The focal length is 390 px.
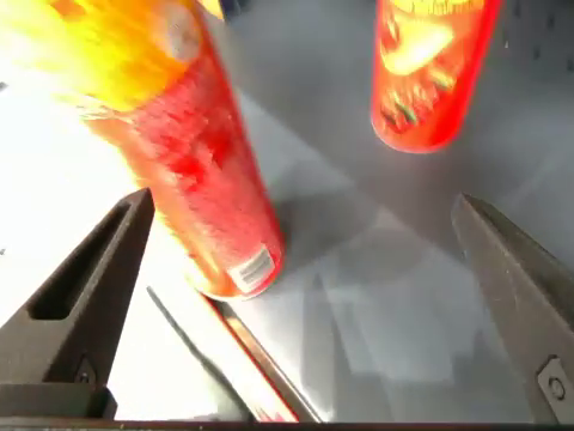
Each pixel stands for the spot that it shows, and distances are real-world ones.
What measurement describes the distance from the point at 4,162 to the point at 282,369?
0.324m

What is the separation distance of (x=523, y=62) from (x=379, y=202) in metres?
0.187

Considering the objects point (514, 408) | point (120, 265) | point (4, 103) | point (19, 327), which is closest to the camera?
point (19, 327)

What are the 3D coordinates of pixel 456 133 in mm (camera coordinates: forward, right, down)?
(320, 137, -66)

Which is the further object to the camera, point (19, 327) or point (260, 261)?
point (260, 261)

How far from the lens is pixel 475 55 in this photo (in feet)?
0.820

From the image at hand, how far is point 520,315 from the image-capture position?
9.2 cm

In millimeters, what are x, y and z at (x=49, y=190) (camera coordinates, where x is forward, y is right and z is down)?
(339, -209, -22)

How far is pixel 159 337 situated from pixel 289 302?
0.091m

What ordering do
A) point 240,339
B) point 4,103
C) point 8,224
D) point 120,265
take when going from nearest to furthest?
point 120,265 → point 240,339 → point 8,224 → point 4,103

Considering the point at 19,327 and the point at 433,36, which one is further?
the point at 433,36

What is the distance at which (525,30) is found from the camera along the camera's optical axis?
330 millimetres

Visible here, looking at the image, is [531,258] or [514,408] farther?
[514,408]

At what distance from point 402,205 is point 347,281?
7.5 cm

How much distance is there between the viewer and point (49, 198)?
33.4 centimetres

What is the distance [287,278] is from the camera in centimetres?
27.6

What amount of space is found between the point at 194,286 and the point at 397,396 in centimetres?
14.4

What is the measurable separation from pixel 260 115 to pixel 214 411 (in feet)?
0.829

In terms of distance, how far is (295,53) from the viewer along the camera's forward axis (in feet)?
1.362

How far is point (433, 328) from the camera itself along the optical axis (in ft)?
0.800

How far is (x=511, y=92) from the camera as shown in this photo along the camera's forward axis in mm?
340

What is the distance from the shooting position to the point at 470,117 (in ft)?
1.098

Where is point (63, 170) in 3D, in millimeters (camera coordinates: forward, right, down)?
(349, -202, -41)
